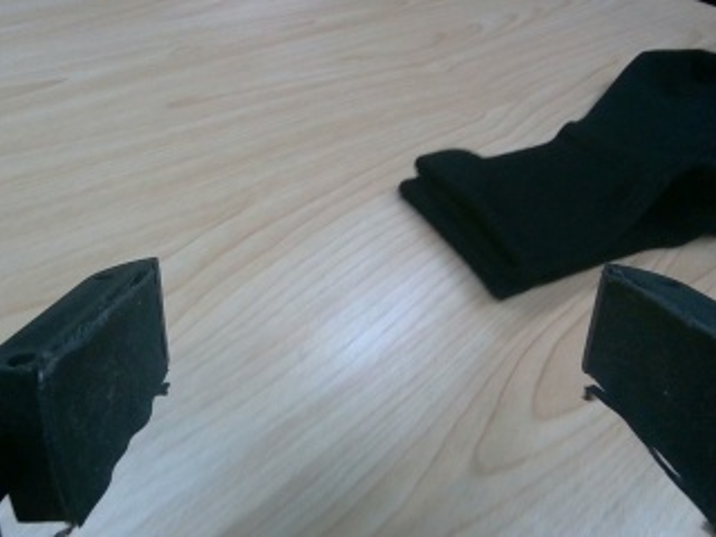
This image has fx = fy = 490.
**Question:** Would the spot at pixel (x=198, y=298) be more than 30cm from the camera in this shot? Yes or no?
**Answer:** No.

**Question:** Could you estimate how far the spot at pixel (x=685, y=428) is from the camera? (in cm) Just the number.
**Answer:** 7.5

**Question:** Distance of the spot at pixel (x=182, y=430) relative to the spot at pixel (x=30, y=126)? (in cm) Just the number.
**Answer:** 18.2

**Question:** closer one? the spot at pixel (x=390, y=300) / the spot at pixel (x=30, y=126)
**Answer:** spot at pixel (x=390, y=300)

